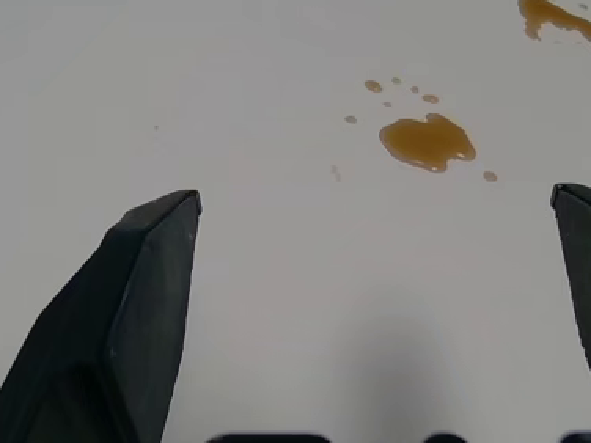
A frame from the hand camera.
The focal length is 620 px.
camera proximity the surface at (437, 156) vs the surface at (349, 329) = surface at (349, 329)
the surface at (367, 222) camera depth (mm) = 225
camera depth of the surface at (579, 156) (mm) = 264
the surface at (135, 74) observed depth (mm) = 257
the surface at (429, 363) camera range (mm) = 193
the surface at (0, 330) camera range (mm) = 182
straight-line distance the surface at (367, 222) to the surface at (437, 156) (mm) = 50
